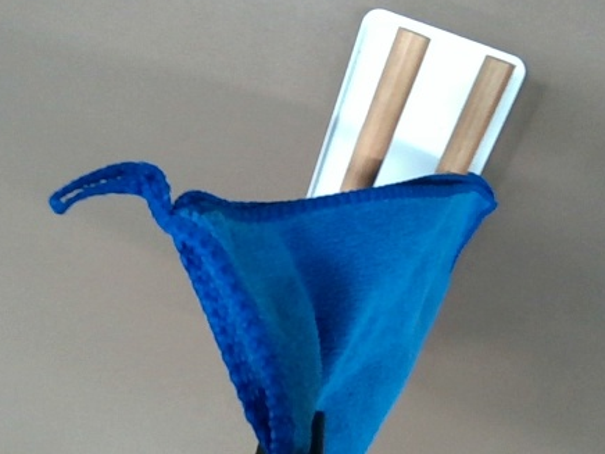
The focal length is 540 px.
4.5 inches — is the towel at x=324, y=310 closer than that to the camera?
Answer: no
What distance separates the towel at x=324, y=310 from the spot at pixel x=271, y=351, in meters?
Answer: 0.048 meters
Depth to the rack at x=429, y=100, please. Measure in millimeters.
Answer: 352 millimeters
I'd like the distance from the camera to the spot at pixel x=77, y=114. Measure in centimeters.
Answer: 41.7 centimeters
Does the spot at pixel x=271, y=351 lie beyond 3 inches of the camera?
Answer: yes
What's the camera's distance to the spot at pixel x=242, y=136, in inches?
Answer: 15.5 inches
